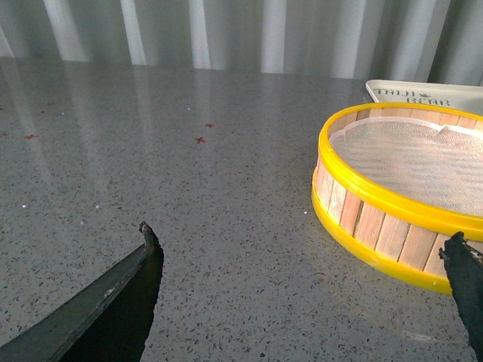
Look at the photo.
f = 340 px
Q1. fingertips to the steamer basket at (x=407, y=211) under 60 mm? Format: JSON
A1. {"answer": false}

